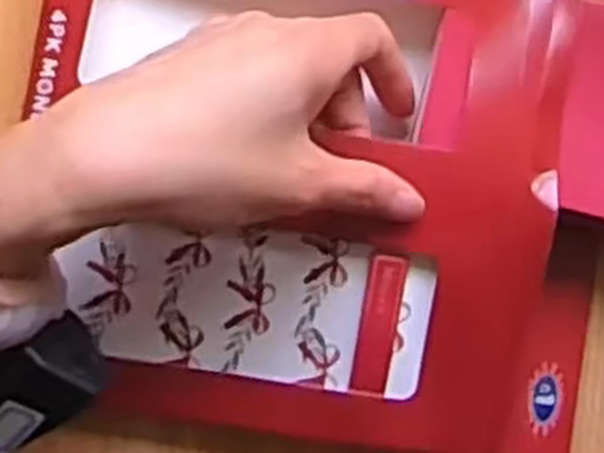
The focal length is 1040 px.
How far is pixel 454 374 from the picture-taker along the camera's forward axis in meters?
0.402

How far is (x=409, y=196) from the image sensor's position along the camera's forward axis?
0.384 metres

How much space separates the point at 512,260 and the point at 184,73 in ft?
0.481

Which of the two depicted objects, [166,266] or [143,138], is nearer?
[143,138]

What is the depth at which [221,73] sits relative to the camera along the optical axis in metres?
0.332

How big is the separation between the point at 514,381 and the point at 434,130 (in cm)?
10.4

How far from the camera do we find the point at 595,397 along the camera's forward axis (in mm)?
433

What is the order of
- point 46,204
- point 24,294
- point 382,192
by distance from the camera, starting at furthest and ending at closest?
point 382,192 → point 24,294 → point 46,204

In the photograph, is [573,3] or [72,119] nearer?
[72,119]

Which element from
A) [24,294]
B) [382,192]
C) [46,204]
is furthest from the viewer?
[382,192]

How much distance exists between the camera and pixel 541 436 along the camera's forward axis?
426mm

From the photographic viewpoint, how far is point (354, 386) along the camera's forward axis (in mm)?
405

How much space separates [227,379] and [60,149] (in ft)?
0.443

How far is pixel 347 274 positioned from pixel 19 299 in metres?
0.126

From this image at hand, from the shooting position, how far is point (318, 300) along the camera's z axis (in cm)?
40.3

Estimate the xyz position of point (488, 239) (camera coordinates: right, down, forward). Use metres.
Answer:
(0.071, 0.005, 0.395)

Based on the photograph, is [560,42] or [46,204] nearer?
[46,204]

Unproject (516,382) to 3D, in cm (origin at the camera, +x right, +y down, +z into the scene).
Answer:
(8.5, 6.2, 41.0)

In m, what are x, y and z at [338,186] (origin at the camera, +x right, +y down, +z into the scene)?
(0.013, -0.014, 0.362)

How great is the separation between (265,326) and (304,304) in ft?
0.055

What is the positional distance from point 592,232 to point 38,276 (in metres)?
0.223

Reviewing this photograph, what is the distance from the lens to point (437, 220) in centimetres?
39.5

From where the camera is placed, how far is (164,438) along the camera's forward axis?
416 mm
